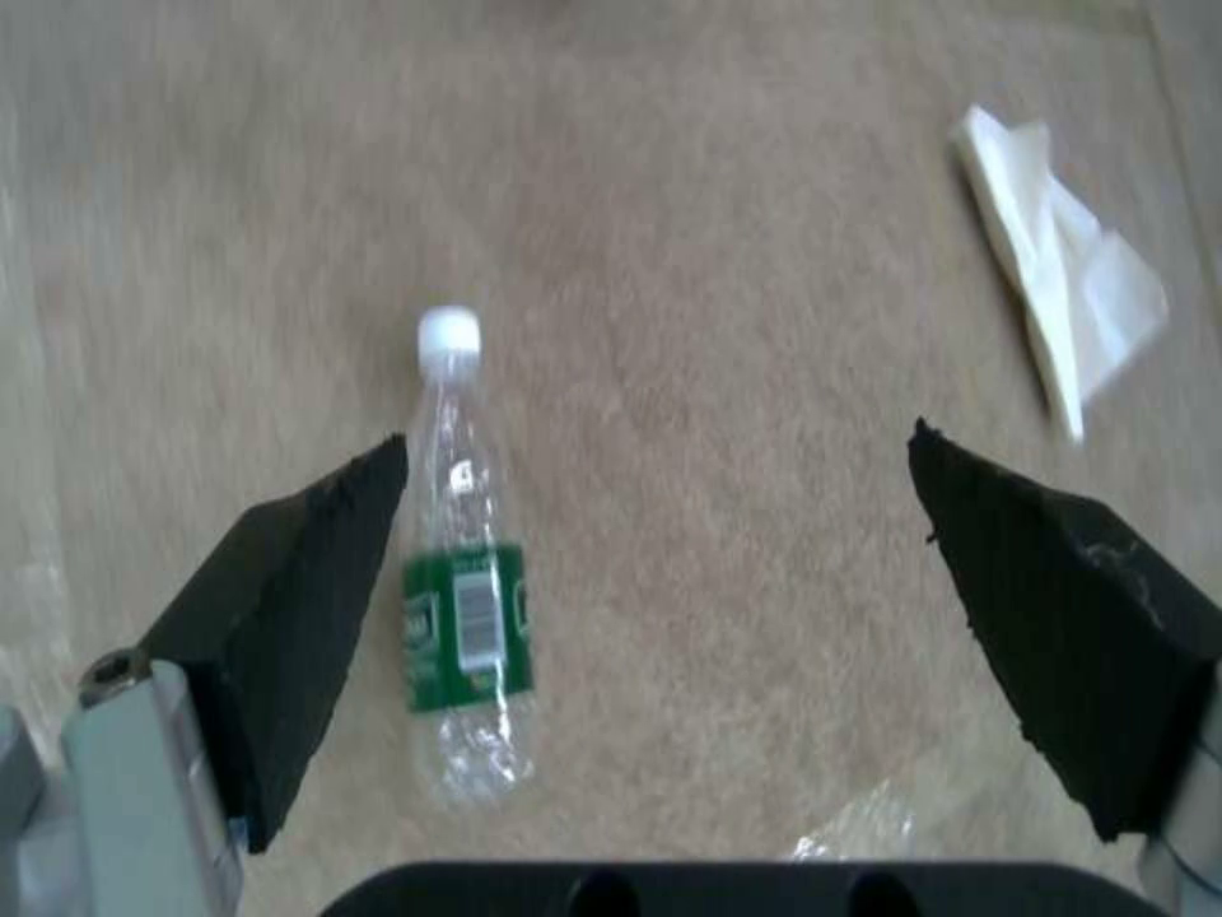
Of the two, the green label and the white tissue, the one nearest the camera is the green label.
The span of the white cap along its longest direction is 31 millimeters.
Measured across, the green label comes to 57 millimeters.
